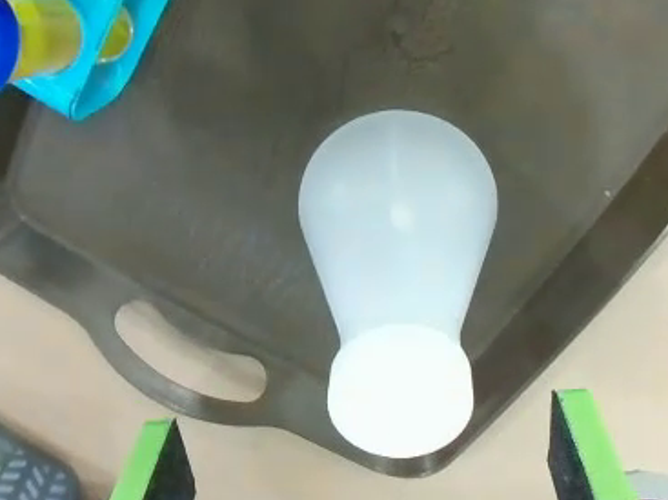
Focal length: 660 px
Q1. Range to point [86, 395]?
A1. 37.0 centimetres.

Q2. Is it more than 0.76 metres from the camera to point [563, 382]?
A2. No.

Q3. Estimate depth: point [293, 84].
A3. 26.9 centimetres.

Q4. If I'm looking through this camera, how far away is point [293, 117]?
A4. 27.6 centimetres.

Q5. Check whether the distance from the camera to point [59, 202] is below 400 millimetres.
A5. Yes.

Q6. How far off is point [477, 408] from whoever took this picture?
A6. 32.0 centimetres.

